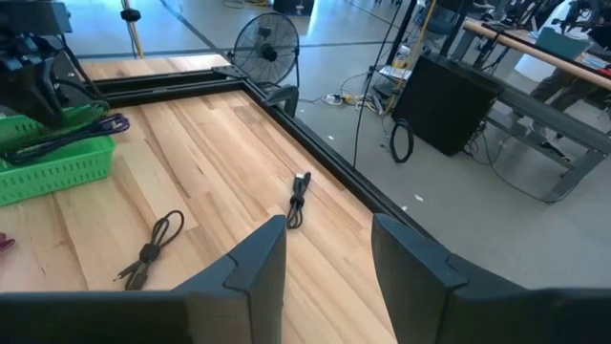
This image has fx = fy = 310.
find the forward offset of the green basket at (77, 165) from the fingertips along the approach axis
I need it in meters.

Looks like 0.270 m.

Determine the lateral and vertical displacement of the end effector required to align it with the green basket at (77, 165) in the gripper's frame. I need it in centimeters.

The gripper should go 29.4 cm to the left and 7.1 cm down.

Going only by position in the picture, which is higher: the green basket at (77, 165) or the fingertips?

The green basket at (77, 165) is higher in the picture.

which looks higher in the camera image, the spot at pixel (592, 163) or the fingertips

In the camera image, the spot at pixel (592, 163) appears higher than the fingertips.

